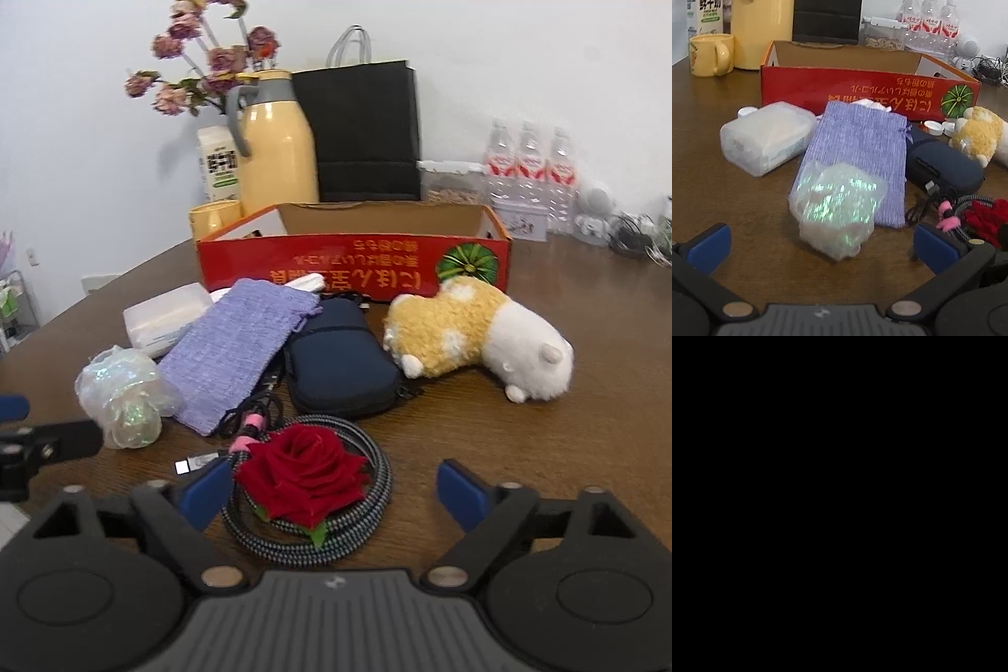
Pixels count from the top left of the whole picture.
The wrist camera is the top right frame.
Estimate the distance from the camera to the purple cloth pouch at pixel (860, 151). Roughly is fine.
29 centimeters.
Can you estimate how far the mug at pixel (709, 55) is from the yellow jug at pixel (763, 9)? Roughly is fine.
15 centimeters.
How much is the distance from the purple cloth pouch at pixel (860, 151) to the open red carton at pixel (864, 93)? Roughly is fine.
13 centimeters.
